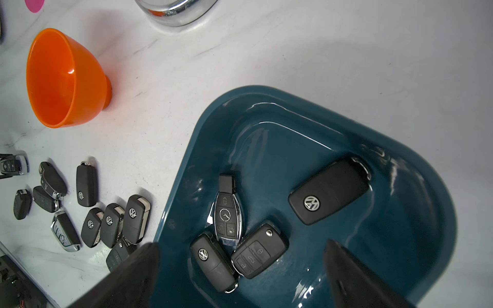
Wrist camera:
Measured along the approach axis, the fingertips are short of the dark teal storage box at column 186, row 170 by 0.059 meters.
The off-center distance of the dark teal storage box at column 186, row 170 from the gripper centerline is 0.045 meters to the left.
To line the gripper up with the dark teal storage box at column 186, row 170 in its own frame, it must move 0.013 meters up.
